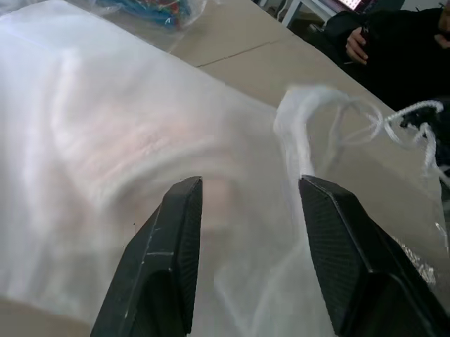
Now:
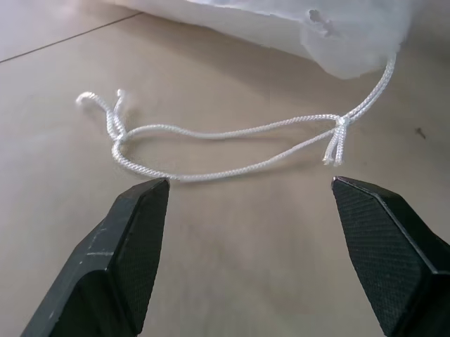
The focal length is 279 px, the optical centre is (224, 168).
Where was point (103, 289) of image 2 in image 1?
on the gripper
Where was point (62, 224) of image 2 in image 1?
out of view
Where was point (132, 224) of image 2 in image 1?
on the gripper
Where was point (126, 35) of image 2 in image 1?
out of view
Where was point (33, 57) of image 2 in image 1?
out of view
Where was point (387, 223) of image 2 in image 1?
on the gripper
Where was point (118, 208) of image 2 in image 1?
on the gripper
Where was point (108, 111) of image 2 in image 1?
out of view
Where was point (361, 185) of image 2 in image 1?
on the gripper
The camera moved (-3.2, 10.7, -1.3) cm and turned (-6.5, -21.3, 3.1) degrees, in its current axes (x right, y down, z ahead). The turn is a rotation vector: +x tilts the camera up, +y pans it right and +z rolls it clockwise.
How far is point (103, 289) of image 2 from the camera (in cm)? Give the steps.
In image 1: it moves with the camera, so can't triangulate
Estimated depth ≈ 5.8 cm
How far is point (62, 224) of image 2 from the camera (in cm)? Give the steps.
In image 1: out of view, so can't triangulate
Estimated depth ≈ 12.2 cm
